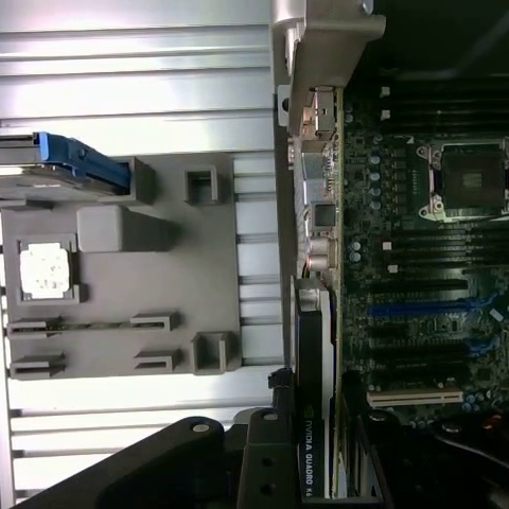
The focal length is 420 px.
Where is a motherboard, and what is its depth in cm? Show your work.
Location: (480, 202)
Edges: (472, 84), (483, 409)
Apparent size = √((483 − 472)² + (409 − 84)²) = 325 px
Actual size ≈ 30.5 cm
Distance = focal length × actual size / apparent size = 420 × 30.5 / 325 = 39.4 cm
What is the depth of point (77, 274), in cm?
39.2
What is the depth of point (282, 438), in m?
0.095
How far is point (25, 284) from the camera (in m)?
0.377
